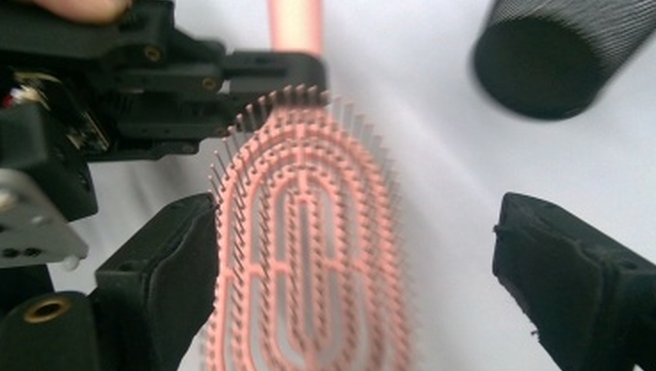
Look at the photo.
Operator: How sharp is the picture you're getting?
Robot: Somewhat blurry, especially toward the edges.
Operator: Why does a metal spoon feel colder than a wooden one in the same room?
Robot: Metal conducts heat away from your hand faster than wood does.
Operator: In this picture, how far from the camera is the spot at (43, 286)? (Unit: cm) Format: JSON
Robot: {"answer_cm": 20.7}
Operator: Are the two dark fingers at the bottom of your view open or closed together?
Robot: They are open, with a wide gap between them.
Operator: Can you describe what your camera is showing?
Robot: A pink vented hairbrush lies over a white surface next to black mechanical parts, with a dark ridged cylindrical object at the top right and part of a person's finger at the top left.
